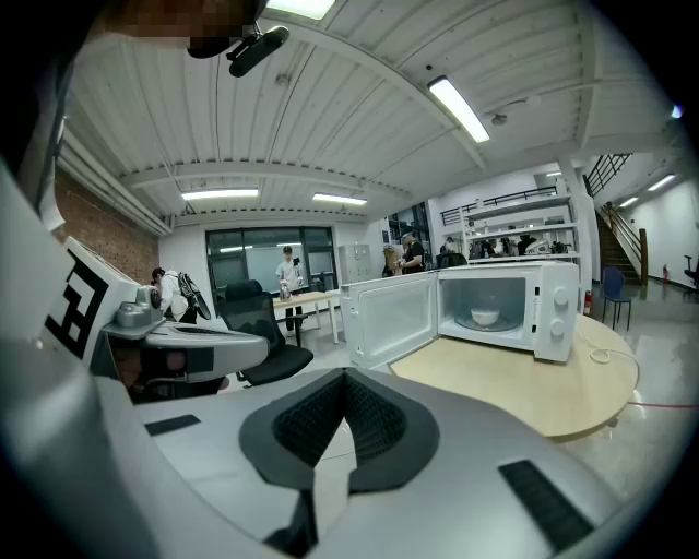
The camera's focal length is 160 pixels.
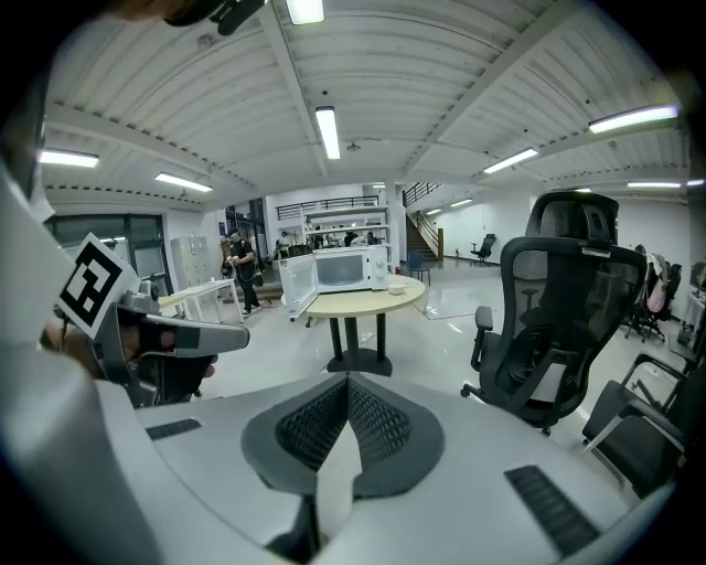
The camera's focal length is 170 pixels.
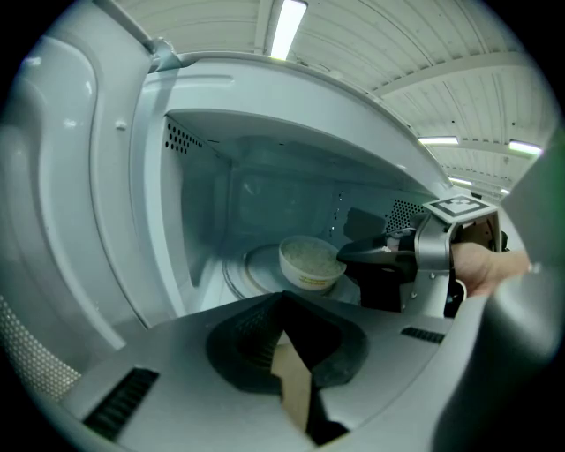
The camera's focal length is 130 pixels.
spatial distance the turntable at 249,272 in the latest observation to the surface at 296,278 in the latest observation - 3.6 inches
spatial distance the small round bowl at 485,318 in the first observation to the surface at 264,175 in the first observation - 122.3 inches
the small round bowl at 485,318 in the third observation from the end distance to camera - 18.3 inches
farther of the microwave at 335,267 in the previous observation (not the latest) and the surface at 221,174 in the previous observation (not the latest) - the surface at 221,174 in the previous observation (not the latest)
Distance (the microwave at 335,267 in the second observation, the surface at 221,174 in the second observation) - 138.3 inches
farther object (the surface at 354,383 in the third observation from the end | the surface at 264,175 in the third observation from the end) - the surface at 264,175 in the third observation from the end
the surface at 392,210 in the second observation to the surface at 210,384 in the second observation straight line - 183.2 inches
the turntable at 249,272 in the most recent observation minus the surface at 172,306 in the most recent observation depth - 5.5 inches
